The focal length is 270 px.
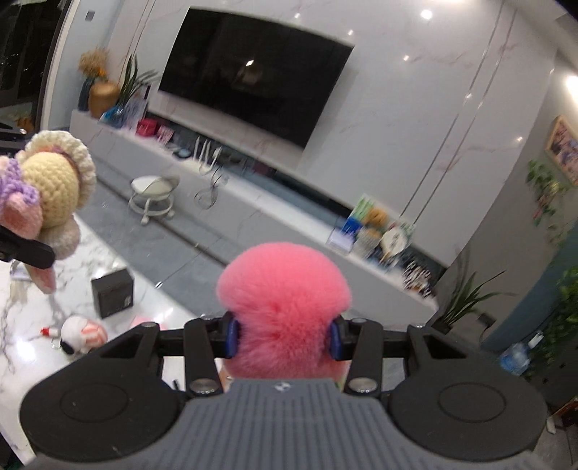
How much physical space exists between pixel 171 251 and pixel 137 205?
434 millimetres

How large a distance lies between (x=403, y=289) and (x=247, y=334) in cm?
156.0

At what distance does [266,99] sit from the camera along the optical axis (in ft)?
4.680

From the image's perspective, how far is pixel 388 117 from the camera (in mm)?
1348

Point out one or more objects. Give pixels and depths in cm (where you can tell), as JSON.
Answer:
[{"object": "pink pompom", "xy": [283, 307], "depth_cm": 10.1}, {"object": "crocheted doll", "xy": [50, 192]}, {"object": "wall television", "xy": [252, 75], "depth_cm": 138.8}, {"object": "black box", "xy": [112, 292], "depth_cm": 50.7}, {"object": "marble table", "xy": [33, 325]}]

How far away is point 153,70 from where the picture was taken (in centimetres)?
165.5

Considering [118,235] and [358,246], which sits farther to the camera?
[358,246]

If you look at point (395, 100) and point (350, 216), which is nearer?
point (395, 100)

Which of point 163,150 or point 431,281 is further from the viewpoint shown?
point 163,150

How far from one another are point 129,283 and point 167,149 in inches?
59.49

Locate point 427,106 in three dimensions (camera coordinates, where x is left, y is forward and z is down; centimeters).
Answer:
(-81.2, 124.1, -77.8)

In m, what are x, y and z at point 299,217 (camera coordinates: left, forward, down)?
(-0.097, 1.677, -0.167)

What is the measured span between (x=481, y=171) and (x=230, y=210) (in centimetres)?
156.5

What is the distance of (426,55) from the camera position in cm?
110.2

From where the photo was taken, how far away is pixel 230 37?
131.3cm

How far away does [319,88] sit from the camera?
1311 millimetres

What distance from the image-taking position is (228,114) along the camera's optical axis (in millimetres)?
1536

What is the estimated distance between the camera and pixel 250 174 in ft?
5.947
